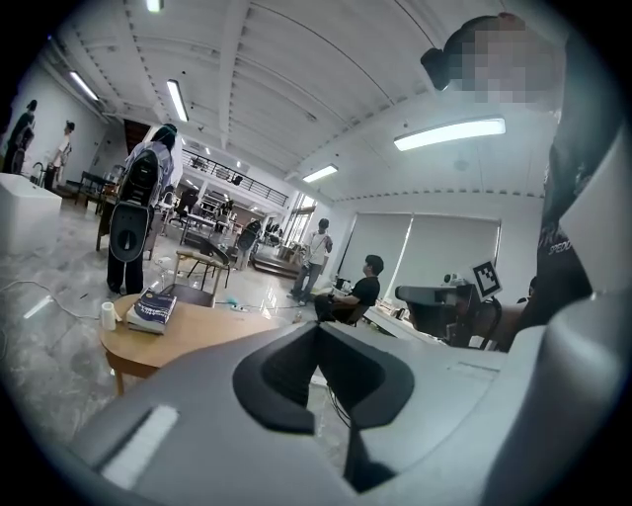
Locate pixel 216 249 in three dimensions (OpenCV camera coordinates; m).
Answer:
(-1.307, -0.016, 1.757)

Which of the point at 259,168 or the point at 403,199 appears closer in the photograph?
the point at 403,199

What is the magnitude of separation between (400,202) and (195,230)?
5.290m

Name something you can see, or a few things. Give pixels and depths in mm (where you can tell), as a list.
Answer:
- book [151, 308]
- table [188, 336]: 525 mm

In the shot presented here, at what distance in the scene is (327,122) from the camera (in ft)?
6.082

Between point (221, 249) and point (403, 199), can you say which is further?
point (221, 249)

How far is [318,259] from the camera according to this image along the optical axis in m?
2.838

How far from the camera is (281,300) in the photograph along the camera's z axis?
101.57 inches

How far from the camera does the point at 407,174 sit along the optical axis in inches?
92.11

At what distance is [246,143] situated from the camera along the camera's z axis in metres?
3.074

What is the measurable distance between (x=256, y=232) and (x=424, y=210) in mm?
3698

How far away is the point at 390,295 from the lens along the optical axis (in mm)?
2963

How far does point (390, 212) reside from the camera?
3405 millimetres

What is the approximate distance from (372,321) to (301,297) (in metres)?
1.593

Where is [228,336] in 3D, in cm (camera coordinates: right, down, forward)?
(-47.1, 46.5, 67.3)

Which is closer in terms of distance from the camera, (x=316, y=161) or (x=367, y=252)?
(x=316, y=161)

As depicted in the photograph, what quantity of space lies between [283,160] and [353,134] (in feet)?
7.390

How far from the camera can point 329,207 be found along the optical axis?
5.129 metres
